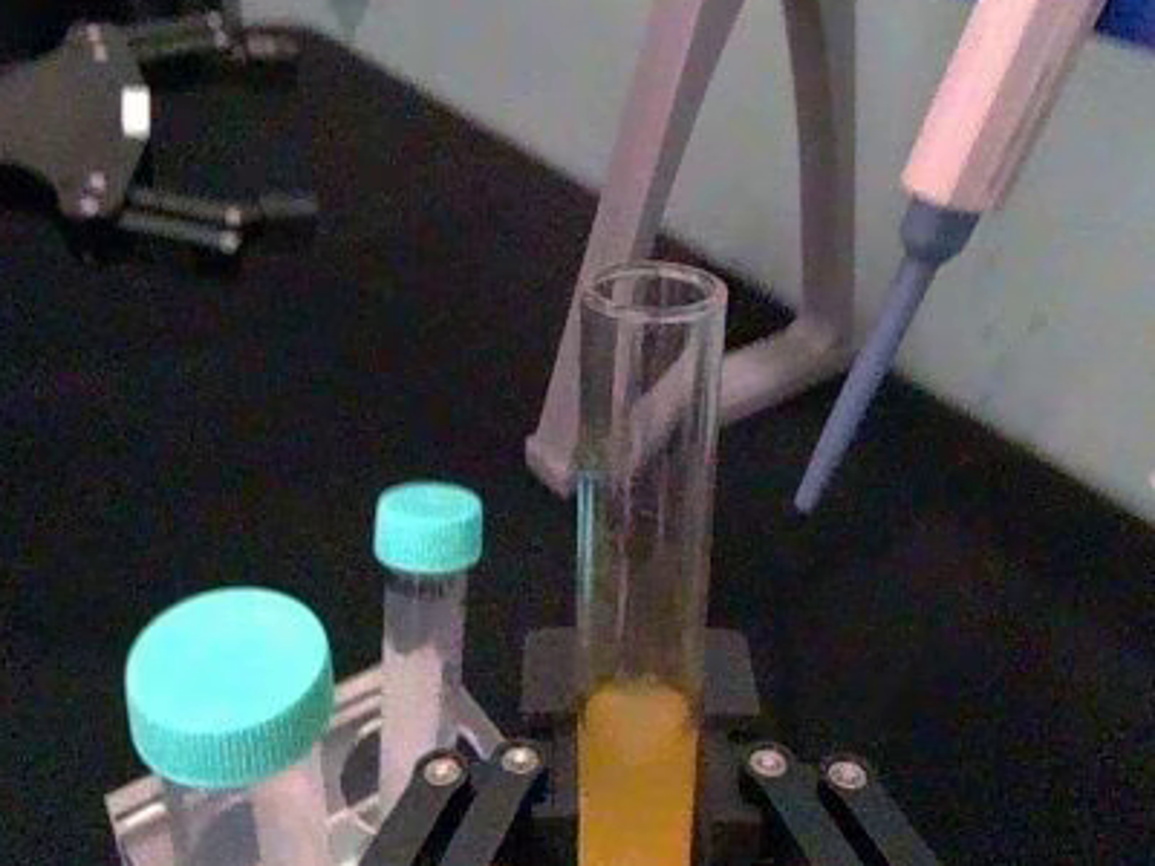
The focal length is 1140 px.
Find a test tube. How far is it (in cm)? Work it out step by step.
Pixel: (642, 763)
Edge pixels: (579, 577), (706, 579)
Size in the image = √((706 - 579)² + (579 - 577)²) = 127 px
Actual size ≈ 1.5 cm
Distance = focal length × actual size / size in the image = 1140 × 1.5 / 127 = 13.5 cm
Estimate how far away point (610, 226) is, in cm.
38.6
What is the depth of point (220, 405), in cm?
45.6
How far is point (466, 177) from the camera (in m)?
0.66
